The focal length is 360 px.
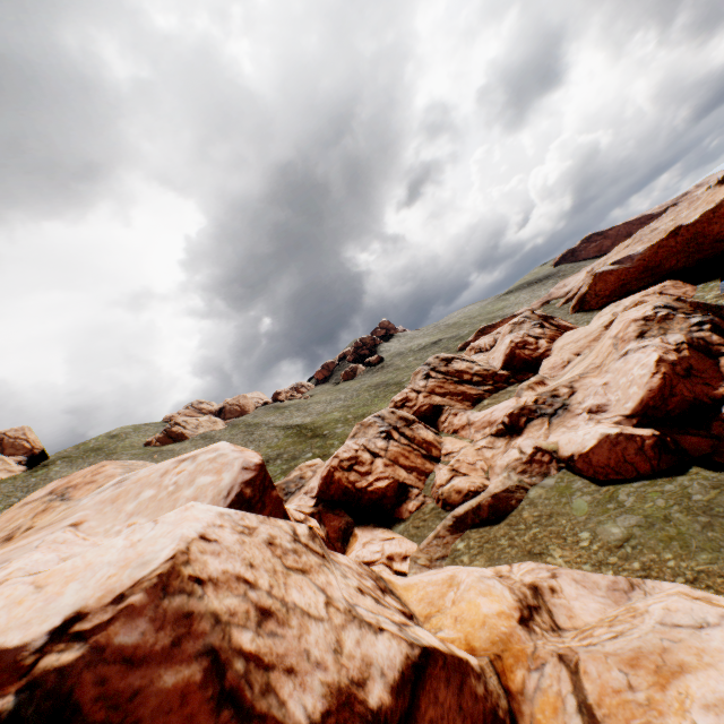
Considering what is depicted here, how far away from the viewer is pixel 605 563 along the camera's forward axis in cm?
1852

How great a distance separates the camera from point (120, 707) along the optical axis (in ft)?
18.5

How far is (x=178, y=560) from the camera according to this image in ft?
23.4

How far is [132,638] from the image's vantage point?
20.1 feet

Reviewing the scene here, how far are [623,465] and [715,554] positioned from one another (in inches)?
236

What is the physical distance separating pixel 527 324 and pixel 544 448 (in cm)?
2989

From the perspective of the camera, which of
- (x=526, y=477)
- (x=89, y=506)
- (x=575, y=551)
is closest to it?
(x=89, y=506)

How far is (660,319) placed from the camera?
2902cm

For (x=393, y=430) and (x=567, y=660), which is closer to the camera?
(x=567, y=660)

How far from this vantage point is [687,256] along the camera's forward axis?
5350 cm

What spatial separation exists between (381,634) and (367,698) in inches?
60.8

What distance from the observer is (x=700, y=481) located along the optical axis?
20.8 meters

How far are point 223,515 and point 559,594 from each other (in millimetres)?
12583

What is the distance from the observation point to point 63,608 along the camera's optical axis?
6609mm

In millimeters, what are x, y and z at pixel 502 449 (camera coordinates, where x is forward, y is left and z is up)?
(32438, -12620, -7856)

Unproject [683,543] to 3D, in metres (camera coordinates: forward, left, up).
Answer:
(17.53, -15.59, -8.79)

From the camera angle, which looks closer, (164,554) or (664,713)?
(164,554)

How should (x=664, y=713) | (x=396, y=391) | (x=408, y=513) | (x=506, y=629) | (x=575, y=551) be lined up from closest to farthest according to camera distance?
(x=664, y=713) < (x=506, y=629) < (x=575, y=551) < (x=408, y=513) < (x=396, y=391)

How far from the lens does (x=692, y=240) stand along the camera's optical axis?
171 feet

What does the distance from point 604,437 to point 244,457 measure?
23.3 meters

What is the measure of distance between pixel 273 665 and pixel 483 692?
6.43 m

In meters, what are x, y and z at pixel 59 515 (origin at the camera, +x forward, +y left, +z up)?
(15.62, 13.06, -6.62)

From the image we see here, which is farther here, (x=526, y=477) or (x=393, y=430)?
(x=393, y=430)
